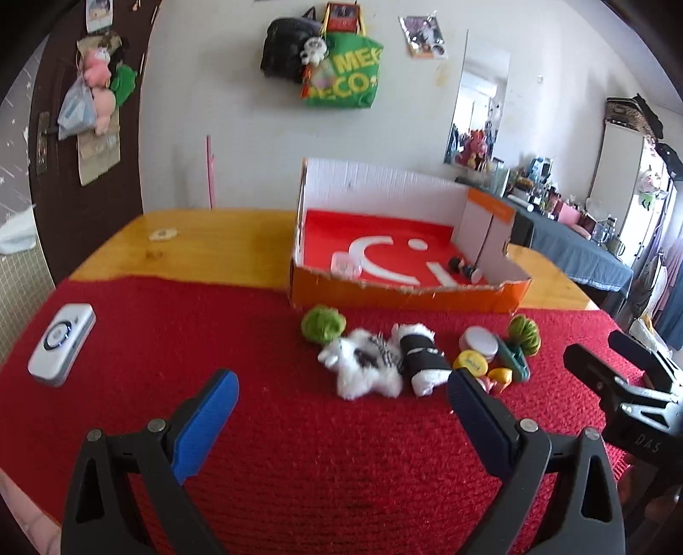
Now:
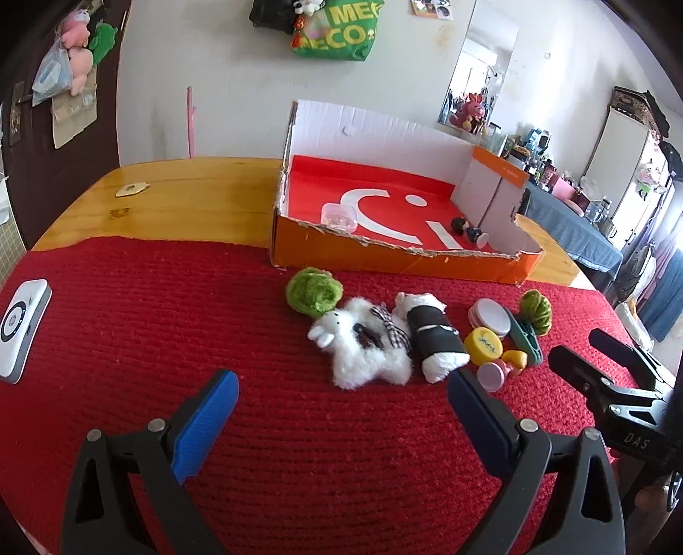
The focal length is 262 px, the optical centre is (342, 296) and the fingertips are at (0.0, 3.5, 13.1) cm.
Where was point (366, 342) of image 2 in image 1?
[364, 363]
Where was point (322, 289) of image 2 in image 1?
[329, 321]
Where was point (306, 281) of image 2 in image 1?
[317, 316]
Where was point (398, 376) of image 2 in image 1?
[390, 390]
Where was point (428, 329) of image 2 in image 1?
[416, 352]
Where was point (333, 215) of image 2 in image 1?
[341, 262]
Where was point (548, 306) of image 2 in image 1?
[534, 328]
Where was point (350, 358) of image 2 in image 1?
[350, 374]
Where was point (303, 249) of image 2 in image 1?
[315, 292]
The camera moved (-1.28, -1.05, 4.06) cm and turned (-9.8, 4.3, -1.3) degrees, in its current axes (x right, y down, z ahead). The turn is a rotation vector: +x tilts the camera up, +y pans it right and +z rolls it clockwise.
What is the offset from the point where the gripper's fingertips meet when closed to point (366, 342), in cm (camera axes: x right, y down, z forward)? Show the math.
Match in image 1: (364, 363)
Lens distortion: small
With the camera's turn undone = (364, 363) rotated by (9.8, -4.3, 1.3) degrees = (343, 317)
Parallax in y = 317 − 342 = -25 px
Pixels from centre = 317 − 296 = 21 px
Depth = (focal length × move down − pixels from centre × move ahead) / parallax = (262 × (-1.05) − 21 × 4.06) / (-25) = (-275.1 − 85.26) / (-25) = -360.36 / (-25) = 14.4 cm
Right of the camera = (x − centre x) × depth / focal length = (366 − 342) × 14.4 / 262 = 1.3 cm
Down from the camera = (y − centre y) × depth / focal length = (342 − 296) × 14.4 / 262 = 2.5 cm
Offset = (right, down, depth) − fingertips = (1.3, 2.5, 14.4) − (0.0, 3.5, 13.1) = (1.3, -1.0, 1.3) cm
Would the fingertips close on that exact spot? no
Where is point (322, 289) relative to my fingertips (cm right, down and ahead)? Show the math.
Match in image 1: (329, 321)
Lens distortion: small
With the camera's turn undone = (329, 321) rotated by (9.8, -4.3, 1.3) degrees = (309, 276)
Parallax in x = 309 − 322 = -13 px
Pixels from centre = 309 − 342 = -33 px
Depth = (focal length × move right − pixels from centre × move ahead) / parallax = (262 × (-1.28) − (-33) × 4.06) / (-13) = (-335.36 − (-133.98)) / (-13) = -201.38 / (-13) = 15.5 cm
Right of the camera = (x − centre x) × depth / focal length = (322 − 342) × 15.5 / 262 = -1.2 cm
Down from the camera = (y − centre y) × depth / focal length = (289 − 296) × 15.5 / 262 = -0.4 cm
Offset = (right, down, depth) − fingertips = (-1.2, -0.4, 15.5) − (0.0, 3.5, 13.1) = (-1.2, -3.9, 2.4) cm
Would the fingertips close on that exact spot? no
